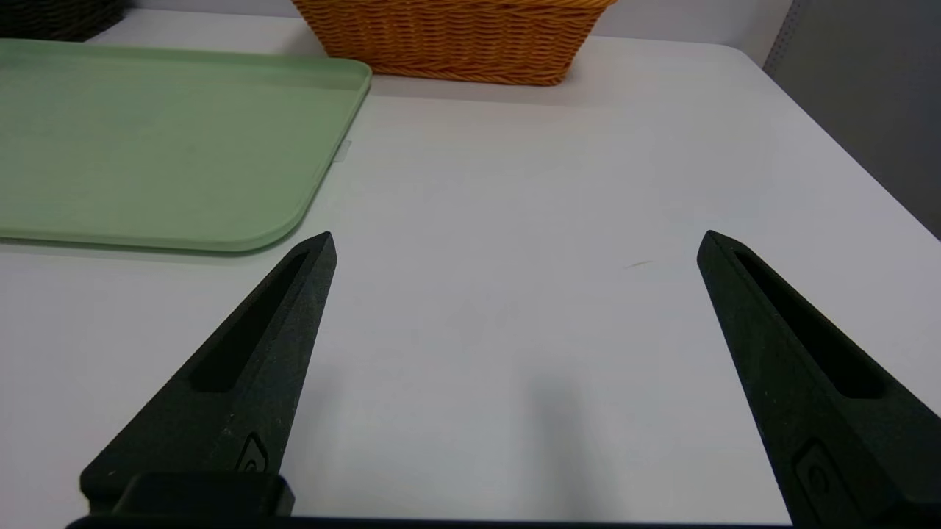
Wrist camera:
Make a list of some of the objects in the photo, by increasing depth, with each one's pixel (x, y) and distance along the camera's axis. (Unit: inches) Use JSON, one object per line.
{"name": "green tray", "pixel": [174, 149], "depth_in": 13.0}
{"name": "brown wicker basket", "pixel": [513, 42], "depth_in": 16.1}

